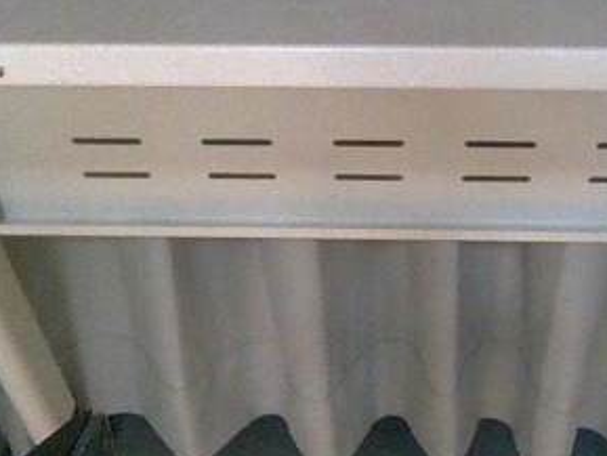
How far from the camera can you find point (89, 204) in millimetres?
580

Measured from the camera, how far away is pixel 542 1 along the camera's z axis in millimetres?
382

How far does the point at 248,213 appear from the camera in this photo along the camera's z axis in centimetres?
59.0

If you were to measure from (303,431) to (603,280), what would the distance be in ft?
1.002

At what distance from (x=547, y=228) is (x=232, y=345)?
0.329m

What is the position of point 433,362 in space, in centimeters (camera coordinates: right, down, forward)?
(11.0, 11.3, 70.1)

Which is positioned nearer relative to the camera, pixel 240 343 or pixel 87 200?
pixel 87 200

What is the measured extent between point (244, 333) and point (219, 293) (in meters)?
0.051

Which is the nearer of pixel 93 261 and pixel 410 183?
pixel 410 183

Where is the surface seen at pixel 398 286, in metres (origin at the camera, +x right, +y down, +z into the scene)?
(0.081, 0.050, 0.711)

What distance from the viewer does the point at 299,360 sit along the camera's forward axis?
717 millimetres

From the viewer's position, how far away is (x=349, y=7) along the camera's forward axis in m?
0.379

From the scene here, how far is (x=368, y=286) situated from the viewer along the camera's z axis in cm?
72.4

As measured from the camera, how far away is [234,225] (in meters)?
0.593

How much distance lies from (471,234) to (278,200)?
5.39 inches

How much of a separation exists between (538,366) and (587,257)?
0.132m

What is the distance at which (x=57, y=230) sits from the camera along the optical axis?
583 mm

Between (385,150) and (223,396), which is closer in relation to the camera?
(385,150)

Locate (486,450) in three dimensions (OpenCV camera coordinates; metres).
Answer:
(0.175, 0.213, 0.787)

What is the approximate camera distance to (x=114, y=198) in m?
0.583

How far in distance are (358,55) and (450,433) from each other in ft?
1.608
